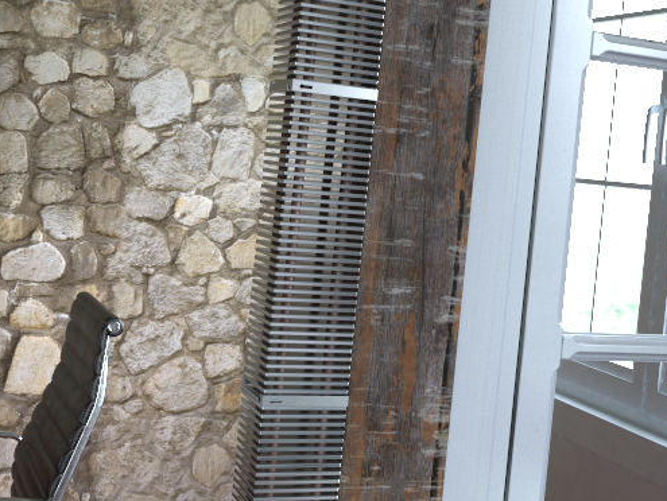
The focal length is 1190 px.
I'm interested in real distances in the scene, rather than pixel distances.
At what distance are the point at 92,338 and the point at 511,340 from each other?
1.24m

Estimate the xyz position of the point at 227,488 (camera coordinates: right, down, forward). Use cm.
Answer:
(-40, 90, 466)

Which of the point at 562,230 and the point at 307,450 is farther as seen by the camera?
the point at 562,230

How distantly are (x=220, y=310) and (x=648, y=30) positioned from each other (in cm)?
307

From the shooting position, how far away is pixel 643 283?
1724 millimetres

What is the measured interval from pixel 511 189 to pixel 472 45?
8.1 inches

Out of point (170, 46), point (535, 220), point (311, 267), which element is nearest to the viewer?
point (311, 267)

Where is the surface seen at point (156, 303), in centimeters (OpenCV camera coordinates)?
(-64, 19, 450)

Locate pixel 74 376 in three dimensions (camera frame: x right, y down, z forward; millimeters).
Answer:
(-566, 276, 2737)

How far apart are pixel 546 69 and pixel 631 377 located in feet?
1.56

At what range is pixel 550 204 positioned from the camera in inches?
64.8

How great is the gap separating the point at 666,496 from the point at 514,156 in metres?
0.58

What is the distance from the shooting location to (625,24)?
5.49 feet

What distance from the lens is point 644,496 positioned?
69.4 inches

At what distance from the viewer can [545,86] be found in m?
1.62

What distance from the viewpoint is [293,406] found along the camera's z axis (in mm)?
1537

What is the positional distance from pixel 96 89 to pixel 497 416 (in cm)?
301

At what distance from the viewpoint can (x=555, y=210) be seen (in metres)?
1.65

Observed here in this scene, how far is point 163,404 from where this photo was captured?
455 cm

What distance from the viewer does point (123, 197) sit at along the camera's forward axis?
174 inches

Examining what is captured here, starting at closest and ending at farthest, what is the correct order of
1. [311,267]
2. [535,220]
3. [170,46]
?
[311,267], [535,220], [170,46]

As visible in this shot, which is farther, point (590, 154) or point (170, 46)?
point (170, 46)
